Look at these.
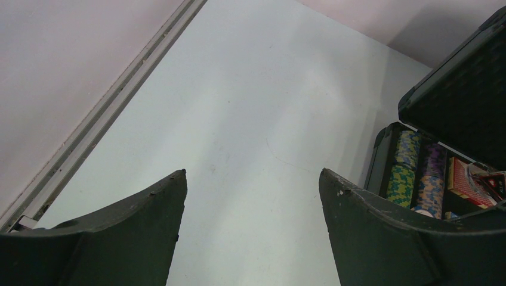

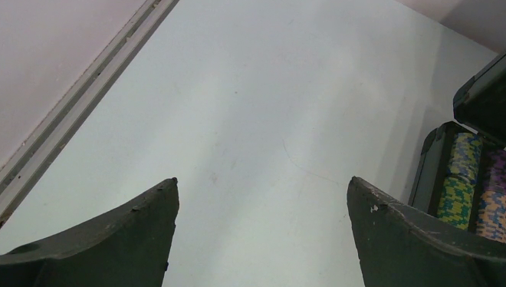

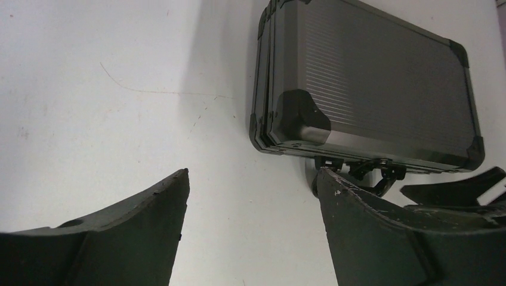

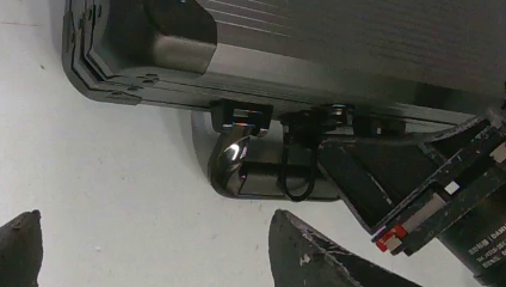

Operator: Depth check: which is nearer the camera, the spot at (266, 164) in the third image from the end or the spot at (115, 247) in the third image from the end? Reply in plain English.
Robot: Should be the spot at (115, 247) in the third image from the end.
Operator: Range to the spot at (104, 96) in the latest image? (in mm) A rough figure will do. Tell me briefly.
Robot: Estimated at 297 millimetres.
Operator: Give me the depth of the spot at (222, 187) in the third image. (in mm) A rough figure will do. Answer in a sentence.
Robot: The depth is 329 millimetres.
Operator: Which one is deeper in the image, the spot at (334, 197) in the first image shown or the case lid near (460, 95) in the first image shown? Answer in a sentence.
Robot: The farther one is the case lid near (460, 95) in the first image shown.
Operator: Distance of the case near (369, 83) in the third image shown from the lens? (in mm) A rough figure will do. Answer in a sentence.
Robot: The depth is 317 millimetres.
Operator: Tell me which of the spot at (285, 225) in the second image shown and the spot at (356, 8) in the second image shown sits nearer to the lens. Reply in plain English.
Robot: The spot at (285, 225) in the second image shown, by the look of it.
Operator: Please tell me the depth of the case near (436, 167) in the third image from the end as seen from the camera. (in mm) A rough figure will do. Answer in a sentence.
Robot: I'd say 415 millimetres.
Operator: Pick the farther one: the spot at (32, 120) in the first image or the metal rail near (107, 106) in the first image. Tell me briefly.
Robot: the metal rail near (107, 106) in the first image
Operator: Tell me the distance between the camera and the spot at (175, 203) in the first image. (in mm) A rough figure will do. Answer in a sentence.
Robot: I'd estimate 126 millimetres.
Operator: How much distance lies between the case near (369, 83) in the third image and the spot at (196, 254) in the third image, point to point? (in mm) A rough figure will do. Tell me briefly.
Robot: Around 296 millimetres, point to point.
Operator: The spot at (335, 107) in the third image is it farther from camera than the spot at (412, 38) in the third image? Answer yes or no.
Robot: No
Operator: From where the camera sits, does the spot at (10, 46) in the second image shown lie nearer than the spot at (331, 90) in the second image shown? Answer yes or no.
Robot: Yes
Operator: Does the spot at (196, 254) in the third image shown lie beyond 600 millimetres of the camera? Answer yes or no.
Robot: No
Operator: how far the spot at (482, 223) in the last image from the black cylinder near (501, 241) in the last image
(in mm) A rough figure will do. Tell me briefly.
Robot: 14 millimetres
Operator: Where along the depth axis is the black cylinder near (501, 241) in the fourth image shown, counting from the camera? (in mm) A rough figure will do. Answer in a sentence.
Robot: That's 312 millimetres.
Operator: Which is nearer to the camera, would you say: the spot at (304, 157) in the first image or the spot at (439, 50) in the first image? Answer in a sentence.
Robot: The spot at (304, 157) in the first image sits closer.
